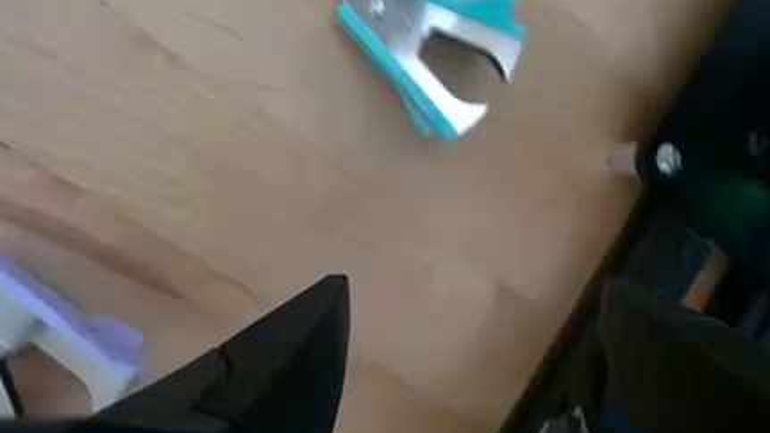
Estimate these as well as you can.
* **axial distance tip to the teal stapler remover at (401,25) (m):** 0.087
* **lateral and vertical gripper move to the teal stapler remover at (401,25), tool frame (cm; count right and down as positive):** -1.8, -4.5
